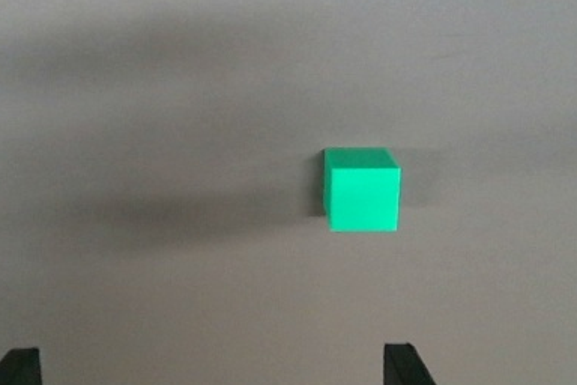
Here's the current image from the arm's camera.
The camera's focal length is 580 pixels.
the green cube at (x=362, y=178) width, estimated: 3.8 cm
